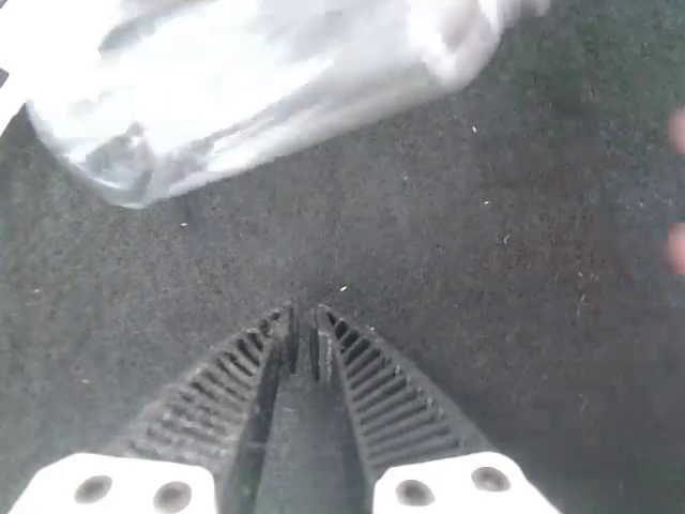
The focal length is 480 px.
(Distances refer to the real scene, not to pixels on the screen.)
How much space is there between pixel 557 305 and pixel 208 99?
4.56 inches

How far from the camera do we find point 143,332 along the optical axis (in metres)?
0.137

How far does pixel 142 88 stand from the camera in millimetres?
137

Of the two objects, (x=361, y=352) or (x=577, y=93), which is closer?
(x=361, y=352)

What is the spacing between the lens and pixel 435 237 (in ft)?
0.463

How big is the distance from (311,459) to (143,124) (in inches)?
4.13

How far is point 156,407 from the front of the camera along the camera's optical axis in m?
0.091

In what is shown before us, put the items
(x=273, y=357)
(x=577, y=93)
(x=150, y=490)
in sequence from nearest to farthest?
(x=150, y=490) < (x=273, y=357) < (x=577, y=93)

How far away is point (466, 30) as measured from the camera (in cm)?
14.1

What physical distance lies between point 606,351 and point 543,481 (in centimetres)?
4.1

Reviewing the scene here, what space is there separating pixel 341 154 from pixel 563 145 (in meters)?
0.065

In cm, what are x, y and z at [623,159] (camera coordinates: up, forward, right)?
(2.7, 14.4, 8.5)

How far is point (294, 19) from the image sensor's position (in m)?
0.137

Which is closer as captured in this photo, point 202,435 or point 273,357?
point 202,435

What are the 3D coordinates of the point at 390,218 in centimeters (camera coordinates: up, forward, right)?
(1.0, 14.1, 1.6)

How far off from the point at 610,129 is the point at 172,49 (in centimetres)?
12.9

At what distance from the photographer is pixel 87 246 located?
0.137 metres

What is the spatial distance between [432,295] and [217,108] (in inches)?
3.18

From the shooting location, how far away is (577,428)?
0.139 metres

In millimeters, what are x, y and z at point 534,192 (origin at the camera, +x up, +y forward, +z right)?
(17, 143, 58)

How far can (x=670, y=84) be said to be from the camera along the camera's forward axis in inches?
5.73

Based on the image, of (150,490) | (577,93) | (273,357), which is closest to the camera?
(150,490)

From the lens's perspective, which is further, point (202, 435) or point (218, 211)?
point (218, 211)
